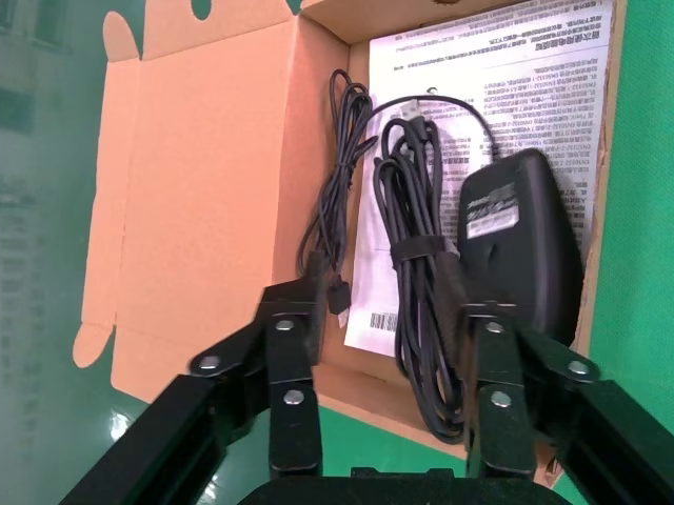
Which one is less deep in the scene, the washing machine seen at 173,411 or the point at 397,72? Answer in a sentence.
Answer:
I can't tell, because I don't see any washing machine.
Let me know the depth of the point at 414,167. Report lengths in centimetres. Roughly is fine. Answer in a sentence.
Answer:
Its depth is about 25 cm.
